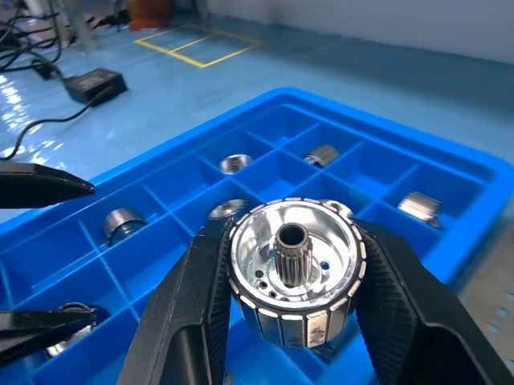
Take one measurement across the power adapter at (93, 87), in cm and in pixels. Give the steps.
True span ≈ 9.4 cm
Opposite edges: (70, 95), (123, 78)
Apparent span = √((123 - 70)² + (95 - 78)²) = 56 px
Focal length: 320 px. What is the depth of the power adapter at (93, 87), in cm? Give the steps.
Depth = focal length × true span / apparent span = 320 × 9.4 / 56 = 53.7 cm
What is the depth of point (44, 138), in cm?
46.1
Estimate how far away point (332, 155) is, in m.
0.283
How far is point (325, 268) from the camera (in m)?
0.083
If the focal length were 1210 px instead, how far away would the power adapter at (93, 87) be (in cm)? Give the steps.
Depth = focal length × true span / apparent span = 1210 × 9.4 / 56 = 203.1 cm
